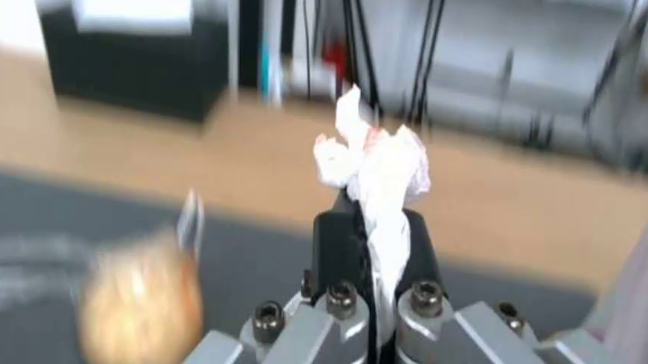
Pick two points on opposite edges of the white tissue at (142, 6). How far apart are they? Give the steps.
Actual size ≈ 13.6 cm
Edges: (72, 4), (192, 9)
Size in the image = sqrt((192 - 72)^2 + (9 - 4)^2) = 120 px
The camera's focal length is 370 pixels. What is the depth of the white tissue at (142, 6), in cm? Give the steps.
Distance = focal length * actual size / size in the image = 370 * 13.6 / 120 = 41.9 cm
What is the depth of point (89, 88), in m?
0.475
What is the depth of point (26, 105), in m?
0.435
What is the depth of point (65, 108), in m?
0.447
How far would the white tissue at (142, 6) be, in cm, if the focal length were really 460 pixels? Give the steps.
Distance = focal length * actual size / size in the image = 460 * 13.6 / 120 = 52.1 cm
